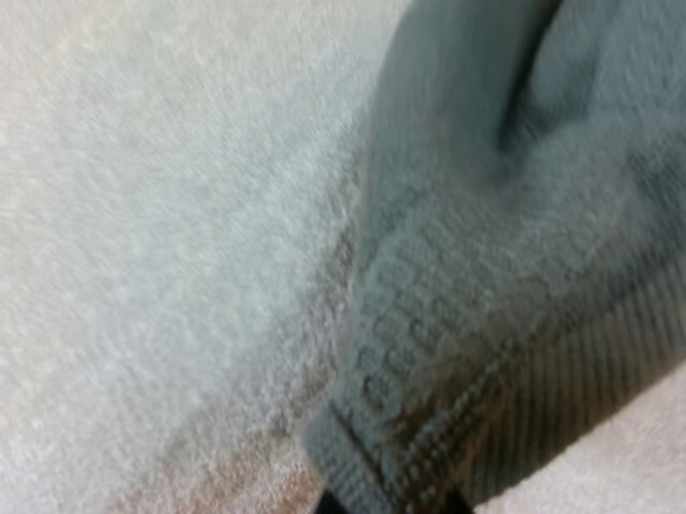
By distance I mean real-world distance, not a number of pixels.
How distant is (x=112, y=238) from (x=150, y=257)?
2.1 cm

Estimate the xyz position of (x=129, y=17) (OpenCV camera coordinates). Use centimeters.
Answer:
(-11.1, -12.2, 31.9)

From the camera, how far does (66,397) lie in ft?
0.976

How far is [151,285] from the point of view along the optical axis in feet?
0.988

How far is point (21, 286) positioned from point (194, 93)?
0.121 metres

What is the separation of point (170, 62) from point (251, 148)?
5.9cm

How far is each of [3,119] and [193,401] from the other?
16.6 centimetres

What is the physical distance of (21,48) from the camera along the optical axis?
1.054 feet

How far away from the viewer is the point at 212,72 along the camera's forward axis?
1.029ft

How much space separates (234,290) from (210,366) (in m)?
0.036

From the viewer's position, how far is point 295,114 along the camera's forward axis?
0.308 meters

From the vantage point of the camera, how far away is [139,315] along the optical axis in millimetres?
300

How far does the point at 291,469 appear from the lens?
0.287 meters

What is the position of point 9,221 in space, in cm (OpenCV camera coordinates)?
(-16.5, -2.2, 31.0)

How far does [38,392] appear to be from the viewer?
0.299 metres

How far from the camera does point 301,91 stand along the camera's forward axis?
0.309 meters

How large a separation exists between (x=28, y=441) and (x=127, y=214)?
0.365 ft

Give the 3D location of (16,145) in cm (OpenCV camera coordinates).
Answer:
(-16.4, -5.9, 31.4)
